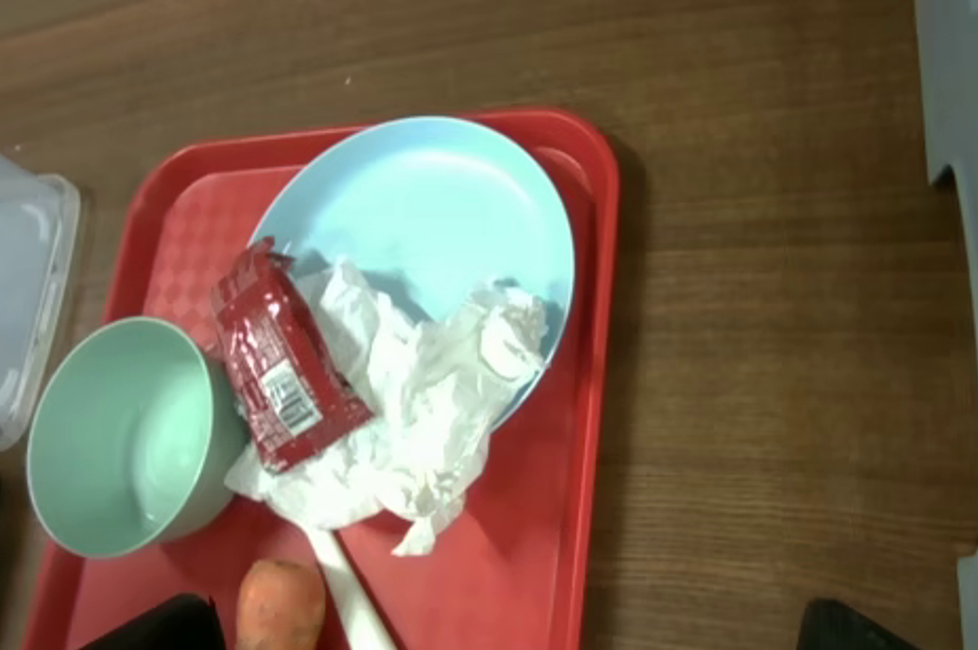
A grasp on the red wrapper requires a jaw opening of about 5cm.
Judging by eye, the pale blue plate is 36cm from the camera.
The z-distance from the camera to the red tray is 30cm.
